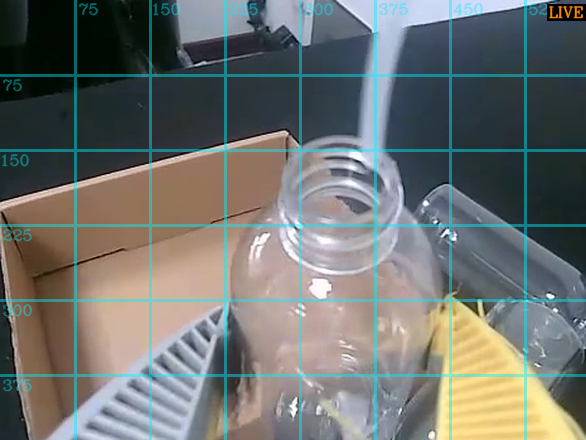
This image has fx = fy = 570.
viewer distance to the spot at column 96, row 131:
436 mm.
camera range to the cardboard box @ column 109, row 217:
317 mm.
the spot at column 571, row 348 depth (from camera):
265 mm.
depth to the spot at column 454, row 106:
472 mm.
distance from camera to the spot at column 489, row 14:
602 mm.
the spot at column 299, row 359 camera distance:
111 mm.
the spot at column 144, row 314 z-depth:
310 mm.
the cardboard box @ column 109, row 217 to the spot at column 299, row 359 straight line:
232 mm.
